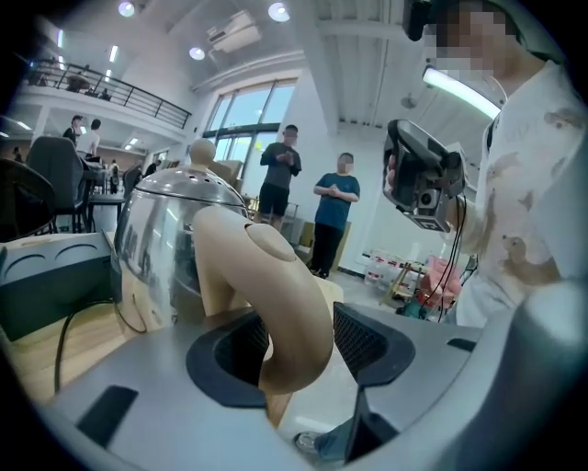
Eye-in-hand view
Input: Estimate the true distance between pixel <302, 139> and pixel <376, 208>. [feet]
Output: About 6.8 ft
Input: Pixel <343, 162> and pixel <322, 131>: which one is nearer to the camera?
Output: Pixel <343, 162>
Input: Work out how far pixel <359, 180> is from the camera's viewpoint. [feet]
Output: About 8.0 ft
Input: How far is pixel <292, 140> from pixel <322, 131>, in feet?
Output: About 4.4 ft
Input: Is pixel <302, 139> nearer the camera than pixel <292, 140>, or is it the reverse?
Output: Pixel <292, 140>
Input: So how far away from us is pixel <376, 208> in this picture, in feet?
Output: About 7.9 ft
Input: Estimate the camera's range to pixel <309, 256>. [feet]
Output: About 8.4 ft
